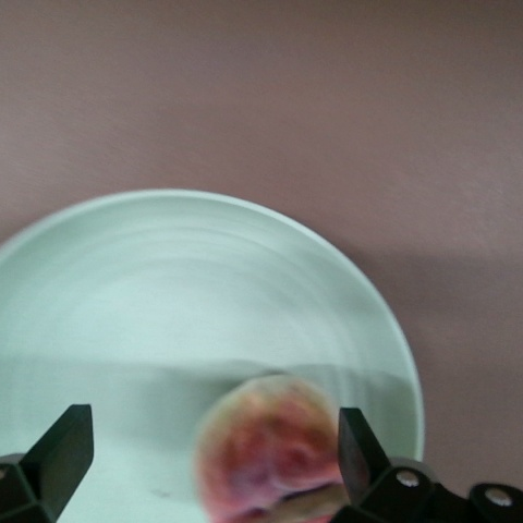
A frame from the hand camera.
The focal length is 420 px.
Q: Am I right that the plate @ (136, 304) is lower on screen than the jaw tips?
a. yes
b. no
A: b
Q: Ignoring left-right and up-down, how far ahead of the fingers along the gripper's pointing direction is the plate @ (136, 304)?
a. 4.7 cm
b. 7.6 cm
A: a
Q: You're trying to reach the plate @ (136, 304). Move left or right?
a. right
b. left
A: b
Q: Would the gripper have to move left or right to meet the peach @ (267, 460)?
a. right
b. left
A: a
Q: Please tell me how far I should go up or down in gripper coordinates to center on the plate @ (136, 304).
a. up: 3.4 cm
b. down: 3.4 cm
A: a
